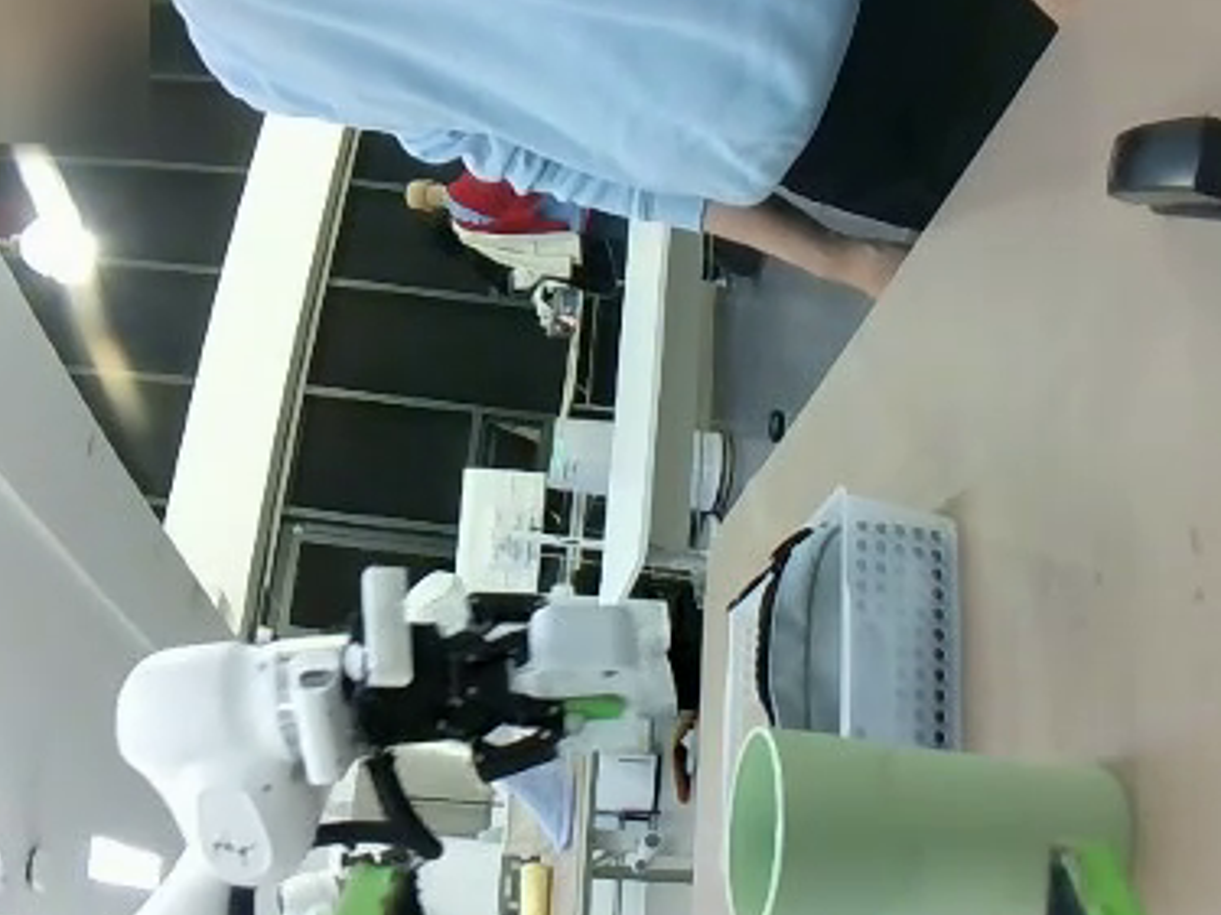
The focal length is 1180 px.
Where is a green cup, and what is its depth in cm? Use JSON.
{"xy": [854, 838], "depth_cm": 42.5}
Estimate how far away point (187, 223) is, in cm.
537.0
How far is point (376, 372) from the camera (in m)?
5.99
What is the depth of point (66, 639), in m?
3.54
